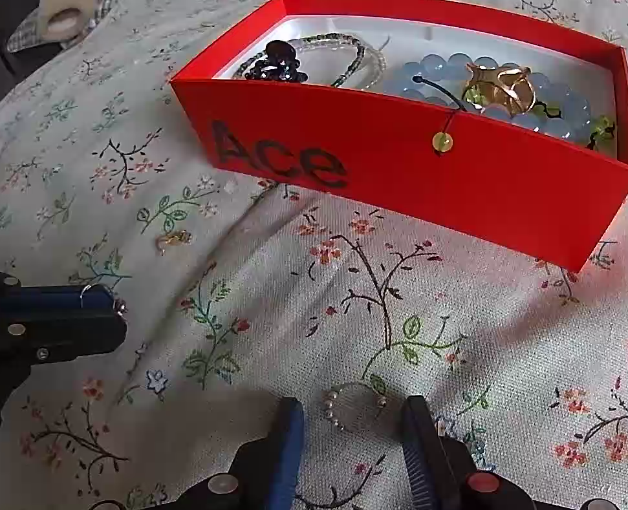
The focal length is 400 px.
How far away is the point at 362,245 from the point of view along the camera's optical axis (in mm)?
145

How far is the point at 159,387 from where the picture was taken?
0.136 m

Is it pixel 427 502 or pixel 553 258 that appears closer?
pixel 427 502

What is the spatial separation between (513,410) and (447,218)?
0.240 ft

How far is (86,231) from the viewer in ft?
0.629

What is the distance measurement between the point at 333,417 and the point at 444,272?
0.204ft

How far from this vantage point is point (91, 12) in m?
0.590

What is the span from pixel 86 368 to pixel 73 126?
213mm

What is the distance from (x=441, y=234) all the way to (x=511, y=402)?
68 millimetres

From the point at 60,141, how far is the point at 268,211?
20.7 centimetres

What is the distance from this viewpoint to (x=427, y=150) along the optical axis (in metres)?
0.121

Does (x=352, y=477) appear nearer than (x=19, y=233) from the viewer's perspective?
Yes

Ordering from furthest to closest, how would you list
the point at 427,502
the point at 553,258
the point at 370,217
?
the point at 370,217 > the point at 553,258 > the point at 427,502

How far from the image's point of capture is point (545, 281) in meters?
0.127

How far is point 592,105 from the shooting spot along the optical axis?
118 mm

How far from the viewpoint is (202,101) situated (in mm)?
156

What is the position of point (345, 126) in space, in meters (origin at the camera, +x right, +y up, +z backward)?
(0.010, 0.044, -0.131)

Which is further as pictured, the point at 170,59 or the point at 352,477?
the point at 170,59

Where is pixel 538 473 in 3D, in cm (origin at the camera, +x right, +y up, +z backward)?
(6.6, -6.4, -9.2)

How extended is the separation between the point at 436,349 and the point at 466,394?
0.058ft

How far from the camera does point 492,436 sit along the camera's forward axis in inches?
4.01

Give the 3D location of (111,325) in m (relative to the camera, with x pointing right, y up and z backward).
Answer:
(-0.080, -0.025, -0.142)

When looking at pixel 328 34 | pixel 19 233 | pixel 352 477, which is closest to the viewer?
pixel 352 477
